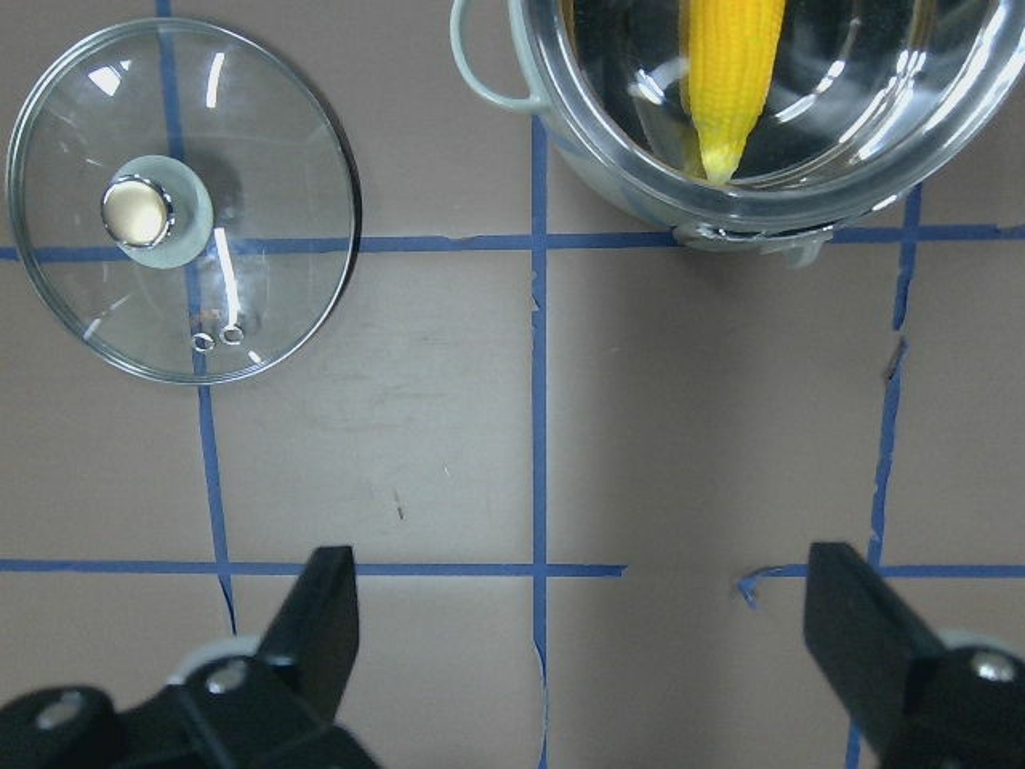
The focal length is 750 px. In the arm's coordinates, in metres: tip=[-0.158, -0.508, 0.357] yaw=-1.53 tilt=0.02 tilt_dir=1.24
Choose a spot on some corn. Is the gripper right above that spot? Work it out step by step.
Corn: pixel (729, 72)
Spot straight below the gripper: (566, 335)
Offset right in the picture ≈ 0.083 m
Offset up in the picture ≈ 0.148 m
Picture right, in the arm's axes = (cos(yaw), sin(yaw)) = (cos(-1.53), sin(-1.53)) = (0.041, -0.999)
Picture up, in the arm's axes = (-sin(yaw), cos(yaw)) = (0.999, 0.041)
Move = offset right * picture right + offset up * picture up = 0.083 * (0.041, -0.999) + 0.148 * (0.999, 0.041) = (0.151, -0.077) m
Goal = tip + move = (-0.158, -0.508) + (0.151, -0.077) = (-0.007, -0.585) m
Distance to move = sqrt(0.151^2 + (-0.077)^2) = 0.169 m
Lined up (within 0.02 m)? 0.169 >= 0.02, so no
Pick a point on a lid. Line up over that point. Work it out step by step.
Lid: pixel (273, 177)
Spot straight below the gripper: (566, 335)
Offset right in the picture ≈ -0.195 m
Offset up in the picture ≈ 0.107 m
Picture right, in the arm's axes = (cos(yaw), sin(yaw)) = (cos(-1.53), sin(-1.53)) = (0.041, -0.999)
Picture up, in the arm's axes = (-sin(yaw), cos(yaw)) = (0.999, 0.041)
Move = offset right * picture right + offset up * picture up = -0.195 * (0.041, -0.999) + 0.107 * (0.999, 0.041) = (0.099, 0.199) m
Goal = tip + move = (-0.158, -0.508) + (0.099, 0.199) = (-0.059, -0.309) m
Distance to move = sqrt(0.099^2 + 0.199^2) = 0.222 m
Lined up to begin with (within 0.02 m)? 0.222 >= 0.02, so no
